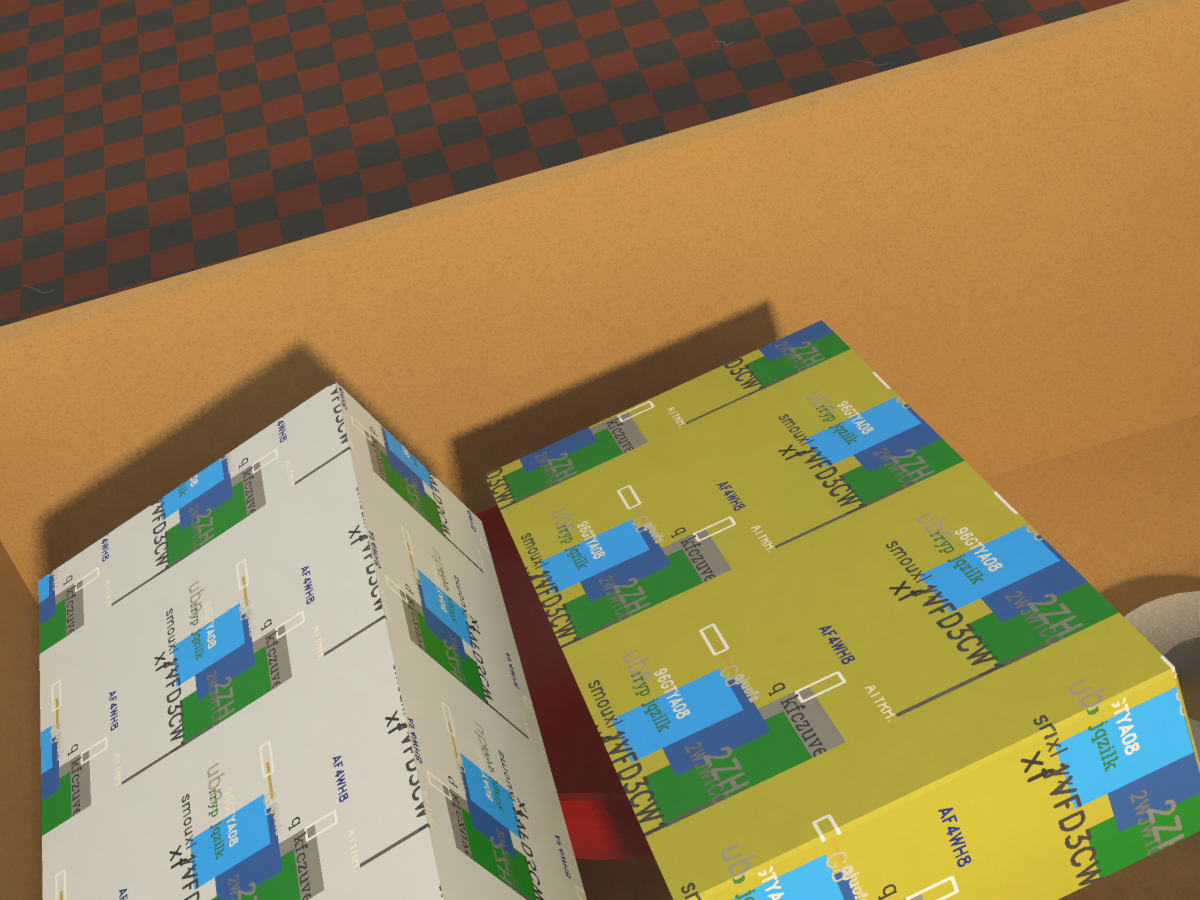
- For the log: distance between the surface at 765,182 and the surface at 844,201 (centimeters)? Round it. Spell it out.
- Three centimetres.
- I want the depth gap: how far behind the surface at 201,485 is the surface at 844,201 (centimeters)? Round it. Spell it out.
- Ten centimetres.
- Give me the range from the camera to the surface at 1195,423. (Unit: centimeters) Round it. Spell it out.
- Sixty-three centimetres.
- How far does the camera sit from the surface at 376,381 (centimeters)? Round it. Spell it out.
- Fifty-three centimetres.
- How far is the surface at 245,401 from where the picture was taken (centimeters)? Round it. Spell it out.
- Fifty-three centimetres.
